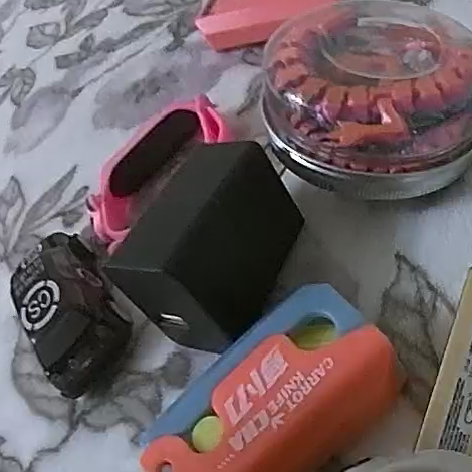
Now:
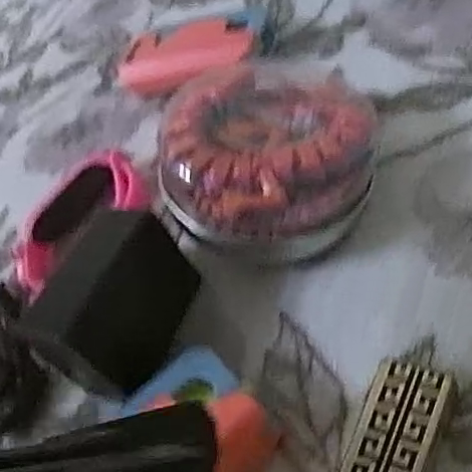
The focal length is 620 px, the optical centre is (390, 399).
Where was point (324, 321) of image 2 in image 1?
[445, 262]
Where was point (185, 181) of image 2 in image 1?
[295, 110]
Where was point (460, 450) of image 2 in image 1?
out of view
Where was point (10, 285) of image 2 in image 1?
[85, 237]
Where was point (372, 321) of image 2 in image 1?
out of view
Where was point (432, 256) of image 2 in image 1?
out of view
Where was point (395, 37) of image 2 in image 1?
out of view
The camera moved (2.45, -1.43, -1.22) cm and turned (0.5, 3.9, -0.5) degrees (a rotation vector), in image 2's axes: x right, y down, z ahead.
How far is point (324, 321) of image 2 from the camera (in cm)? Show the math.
Match in image 1: (445, 262)
Lens distortion: small
Corrected for the turn = (445, 262) rotated by (-0.5, -3.9, 0.5) degrees = (404, 268)
Disparity in x = 404 - 324 = 80 px
Pixels from centre = 404 - 390 = 14 px
Depth = (focal length * move right - pixels from centre * move ahead) / disparity = (620 * 2.45 - 14 * (-1.22)) / 80 = (1519 - (-17.08)) / 80 = 1536.08 / 80 = 19.2 cm
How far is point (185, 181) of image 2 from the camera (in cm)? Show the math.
Match in image 1: (295, 110)
Lens distortion: too large to triangulate
Depth by eye ~ 16.8 cm
